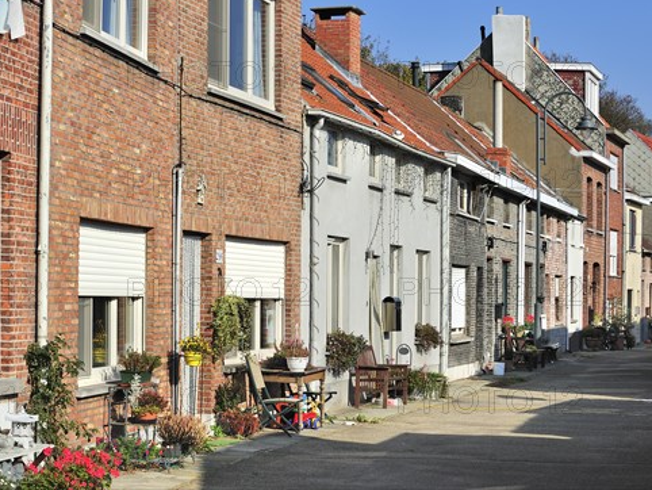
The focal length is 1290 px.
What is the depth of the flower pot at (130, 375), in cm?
1391.4
